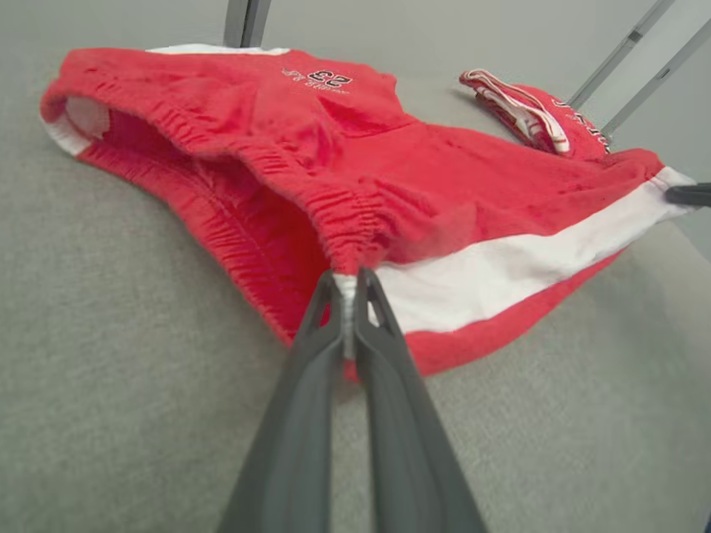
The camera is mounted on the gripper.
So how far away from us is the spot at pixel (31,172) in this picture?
0.171 m.

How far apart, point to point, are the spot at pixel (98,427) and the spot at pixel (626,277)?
0.387 m.

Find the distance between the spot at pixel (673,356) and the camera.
0.288 m.

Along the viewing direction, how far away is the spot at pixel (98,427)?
0.124 m.

